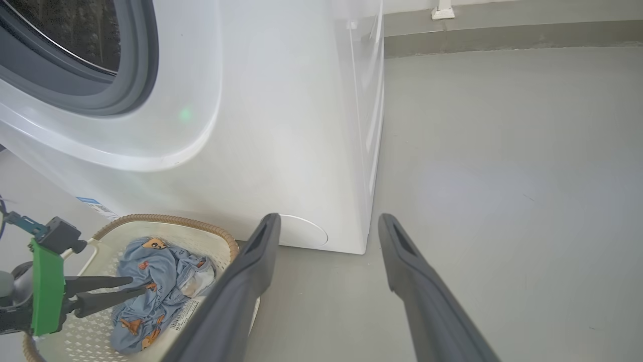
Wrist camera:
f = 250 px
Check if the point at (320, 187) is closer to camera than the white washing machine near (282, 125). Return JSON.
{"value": false}
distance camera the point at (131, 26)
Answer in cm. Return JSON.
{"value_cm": 18.6}
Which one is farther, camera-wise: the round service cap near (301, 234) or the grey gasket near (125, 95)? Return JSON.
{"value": "round service cap"}
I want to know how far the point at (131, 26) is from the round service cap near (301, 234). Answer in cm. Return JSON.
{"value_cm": 29.4}
